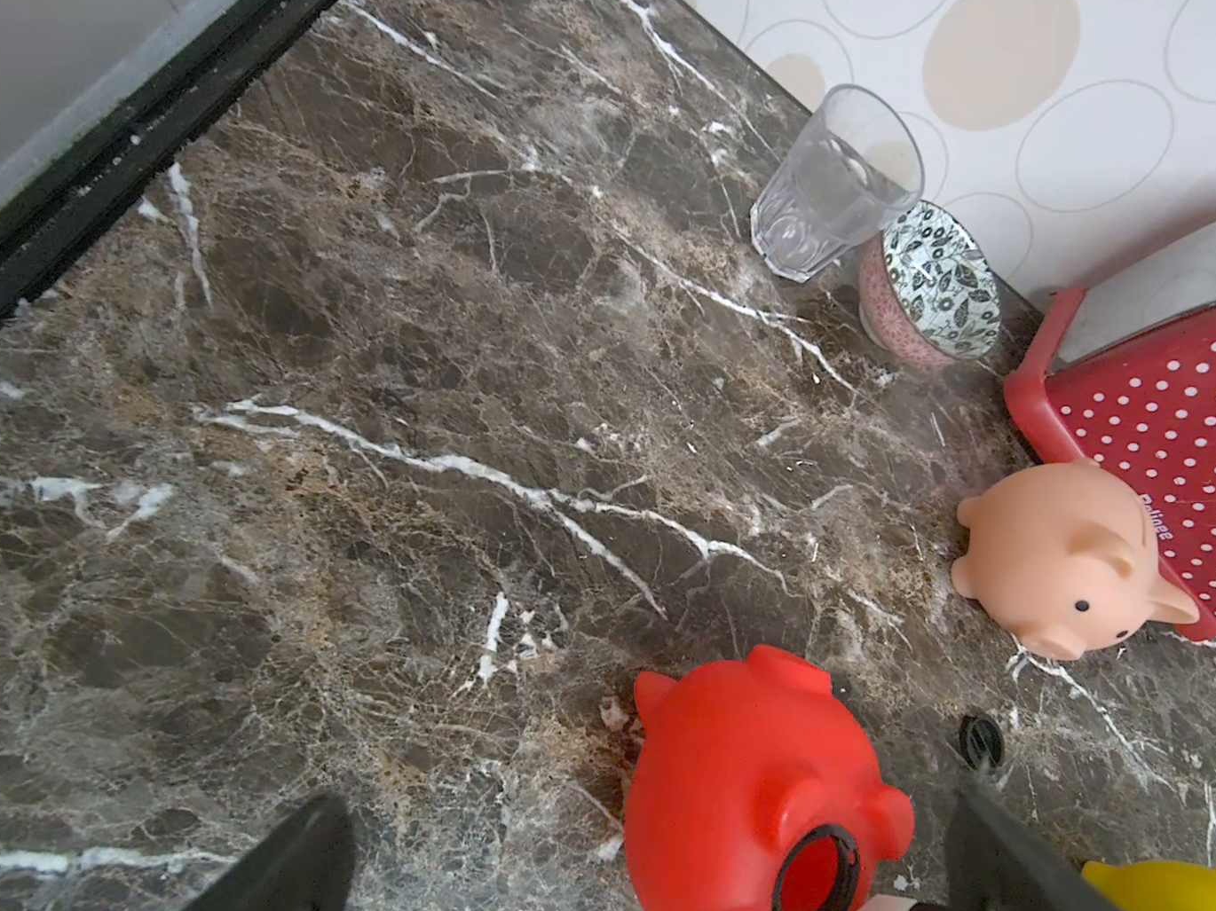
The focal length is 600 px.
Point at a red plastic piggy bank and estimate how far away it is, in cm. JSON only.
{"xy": [763, 817], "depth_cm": 21.1}
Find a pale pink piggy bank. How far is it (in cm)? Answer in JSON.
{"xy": [1059, 562], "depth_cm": 35.8}
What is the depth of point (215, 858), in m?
0.23
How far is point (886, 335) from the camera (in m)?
0.42
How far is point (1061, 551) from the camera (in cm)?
35.8
